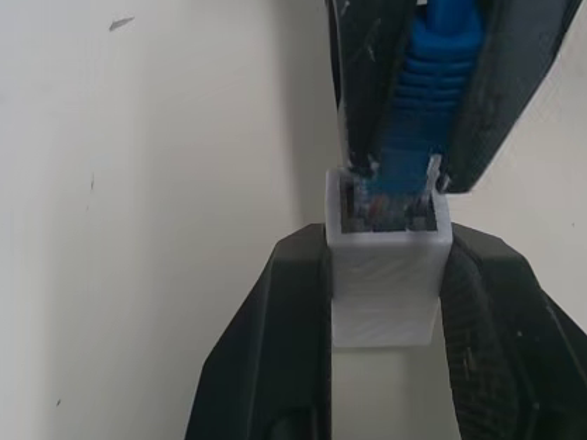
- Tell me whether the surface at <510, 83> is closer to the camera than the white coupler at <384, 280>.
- Yes
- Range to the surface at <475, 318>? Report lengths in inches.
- About 2.8 inches
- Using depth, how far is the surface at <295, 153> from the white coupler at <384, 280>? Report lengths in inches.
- About 2.0 inches
